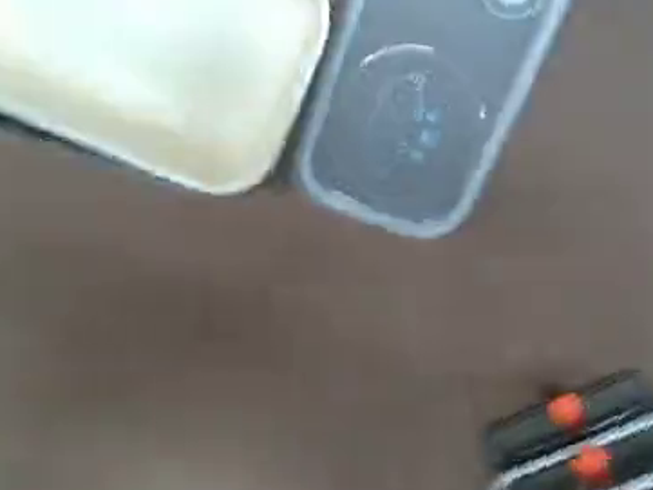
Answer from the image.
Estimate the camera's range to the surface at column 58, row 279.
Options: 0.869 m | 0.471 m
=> 0.471 m
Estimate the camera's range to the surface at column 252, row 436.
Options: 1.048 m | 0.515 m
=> 0.515 m
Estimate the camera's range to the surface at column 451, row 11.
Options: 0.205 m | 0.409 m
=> 0.409 m
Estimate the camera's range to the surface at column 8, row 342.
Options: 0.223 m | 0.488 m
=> 0.488 m
